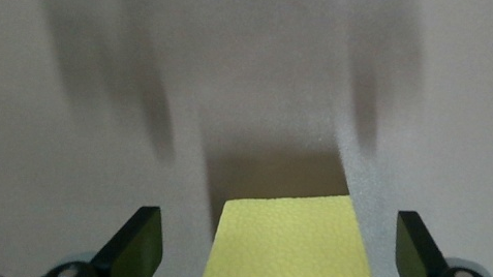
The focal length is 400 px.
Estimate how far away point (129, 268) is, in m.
0.124
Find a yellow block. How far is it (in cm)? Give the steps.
Location: (288, 264)
Opposite edges: (209, 259), (366, 259)
Size in the image = 366 − 209 = 157 px
True size ≈ 5.8 cm
Distance = focal length × true size / size in the image = 400 × 5.8 / 157 = 14.8 cm
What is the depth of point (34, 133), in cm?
17.9
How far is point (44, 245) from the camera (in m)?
0.191
